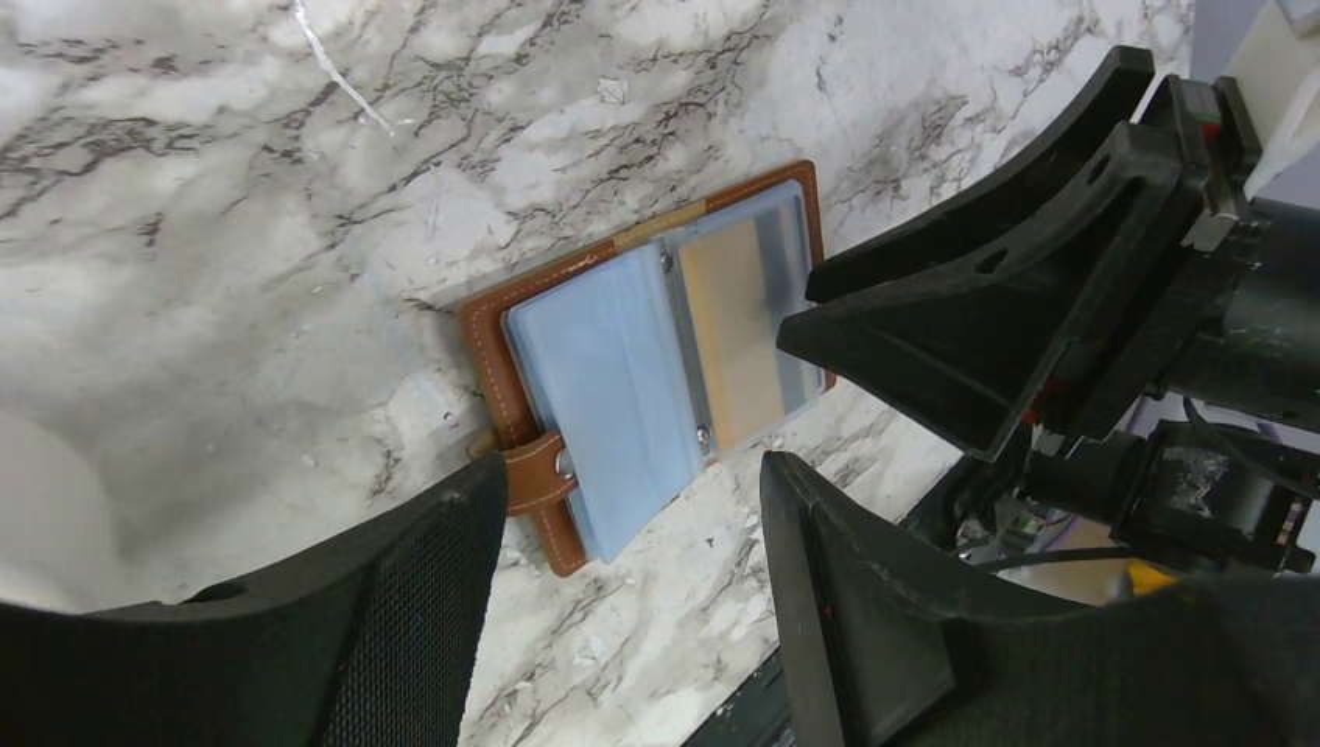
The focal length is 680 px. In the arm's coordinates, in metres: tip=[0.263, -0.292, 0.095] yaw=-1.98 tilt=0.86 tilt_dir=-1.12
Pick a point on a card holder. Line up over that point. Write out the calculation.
Card holder: at (634, 372)
Where the gripper would land: (508, 400)
Error right in the image ≈ 0.048 m
Error up in the image ≈ 0.001 m
Image right, in the arm's axes = (cos(yaw), sin(yaw)) = (cos(-1.98), sin(-1.98)) = (-0.398, -0.917)
Image up, in the arm's axes = (-sin(yaw), cos(yaw)) = (0.917, -0.398)
Move = error right × image right + error up × image up = 0.048 × (-0.398, -0.917) + 0.001 × (0.917, -0.398) = (-0.018, -0.044) m
Goal = tip + move = (0.263, -0.292) + (-0.018, -0.044) = (0.245, -0.336) m
Length of the move = √((-0.018)² + (-0.044)²) = 0.048 m
Lined up already (within 0.02 m)? 0.048 ≥ 0.02, so no
